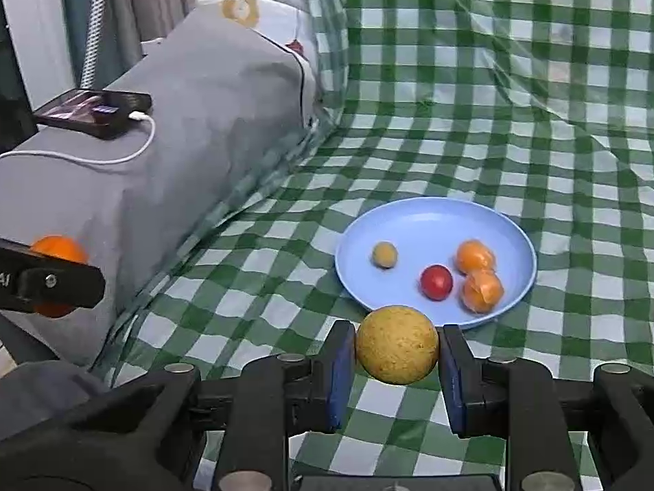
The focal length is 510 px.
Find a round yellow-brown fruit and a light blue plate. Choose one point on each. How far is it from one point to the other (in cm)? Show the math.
Round yellow-brown fruit: at (396, 338), depth ≈ 13.4 cm
Light blue plate: at (427, 230), depth ≈ 56.3 cm
Difference in the image plane ≈ 3.6 cm
Depth difference = 56.3 - 13.4 = 42.9 cm
Total distance = √(difference in the image plane² + depth difference²) = √(3.6² + 42.9²) = 43.1 cm
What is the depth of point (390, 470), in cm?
34.0
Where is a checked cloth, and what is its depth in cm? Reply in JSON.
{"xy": [552, 38], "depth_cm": 71.0}
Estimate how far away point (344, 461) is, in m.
0.35
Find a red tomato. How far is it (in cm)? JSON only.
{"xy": [434, 280], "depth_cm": 47.4}
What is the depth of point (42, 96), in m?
1.00
